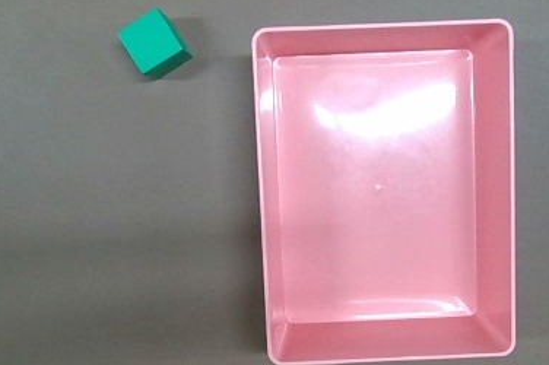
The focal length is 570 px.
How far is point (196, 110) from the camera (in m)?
0.619
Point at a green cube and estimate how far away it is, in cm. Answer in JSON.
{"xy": [152, 41], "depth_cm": 56.4}
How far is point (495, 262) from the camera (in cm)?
59.2
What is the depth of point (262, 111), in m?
0.558
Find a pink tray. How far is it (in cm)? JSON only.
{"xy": [386, 120], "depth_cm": 62.0}
